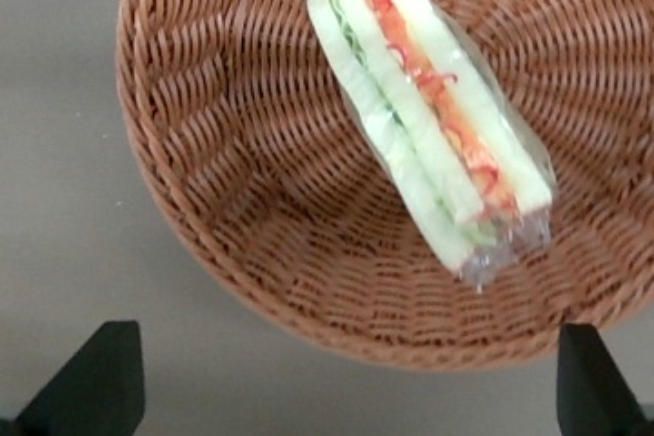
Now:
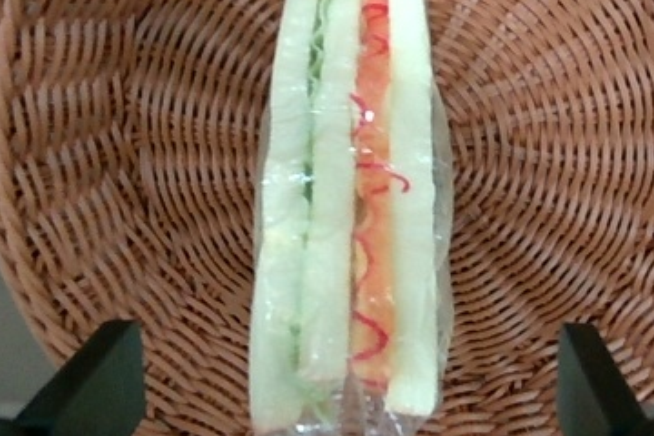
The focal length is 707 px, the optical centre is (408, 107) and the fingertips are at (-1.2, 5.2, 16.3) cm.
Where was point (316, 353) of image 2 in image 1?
[459, 206]
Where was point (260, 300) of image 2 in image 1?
[408, 196]
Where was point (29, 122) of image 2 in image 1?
[205, 200]
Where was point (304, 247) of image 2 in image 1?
[414, 151]
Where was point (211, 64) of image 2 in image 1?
[290, 92]
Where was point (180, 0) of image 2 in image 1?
[245, 64]
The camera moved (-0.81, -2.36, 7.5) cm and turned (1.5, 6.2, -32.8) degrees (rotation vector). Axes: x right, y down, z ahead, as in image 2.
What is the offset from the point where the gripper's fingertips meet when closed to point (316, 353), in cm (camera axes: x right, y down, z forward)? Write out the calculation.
In image 1: (459, 206)
Lens distortion: small
With the camera's turn undone = (459, 206) rotated by (-1.5, -6.2, 32.8) degrees = (319, 215)
Parallax in y = 215 - 353 = -138 px
Pixels from centre = 215 - 107 = 108 px
Depth = (focal length · move down - pixels from centre · move ahead) / parallax = (707 · (-2.36) - 108 · 7.5) / (-138) = (-1668.52 - 810) / (-138) = -2478.52 / (-138) = 18.0 cm
Right of the camera = (x - centre x) · depth / focal length = (316 - 408) · 18.0 / 707 = -2.3 cm
Down from the camera = (y - centre y) · depth / focal length = (353 - 107) · 18.0 / 707 = 6.3 cm
Offset = (right, down, depth) - fingertips = (-2.3, 6.3, 18.0) - (-1.2, 5.2, 16.3) = (-1.1, 1.1, 1.7) cm
Would closing now pinch that exact spot? maybe
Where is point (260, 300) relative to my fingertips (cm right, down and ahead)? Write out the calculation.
In image 1: (408, 196)
Lens distortion: small
With the camera's turn undone = (408, 196) rotated by (-1.5, -6.2, 32.8) degrees = (281, 179)
Parallax in y = 179 - 300 = -121 px
Pixels from centre = 179 - 107 = 72 px
Depth = (focal length · move down - pixels from centre · move ahead) / parallax = (707 · (-2.36) - 72 · 7.5) / (-121) = (-1668.52 - 540) / (-121) = -2208.52 / (-121) = 18.3 cm
Right of the camera = (x - centre x) · depth / focal length = (260 - 408) · 18.3 / 707 = -3.8 cm
Down from the camera = (y - centre y) · depth / focal length = (300 - 107) · 18.3 / 707 = 5.0 cm
Offset = (right, down, depth) - fingertips = (-3.8, 5.0, 18.3) - (-1.2, 5.2, 16.3) = (-2.6, -0.2, 2.0) cm
Would closing now pinch that exact spot? no
